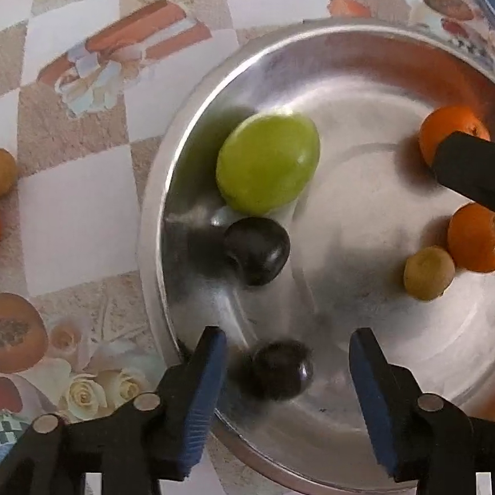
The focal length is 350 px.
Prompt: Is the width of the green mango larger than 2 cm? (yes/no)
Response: yes

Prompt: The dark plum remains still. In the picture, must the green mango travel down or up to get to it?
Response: down

